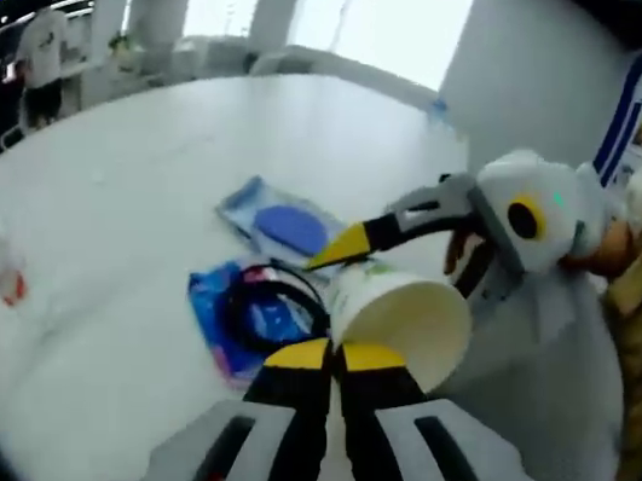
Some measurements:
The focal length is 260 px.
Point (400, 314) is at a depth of 10.6 centimetres.
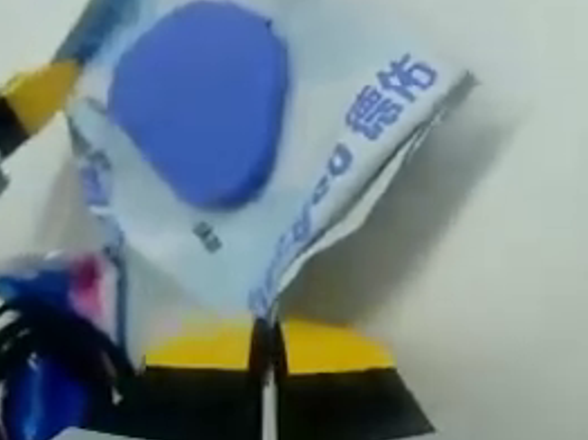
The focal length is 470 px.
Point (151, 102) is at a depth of 18.5 centimetres.
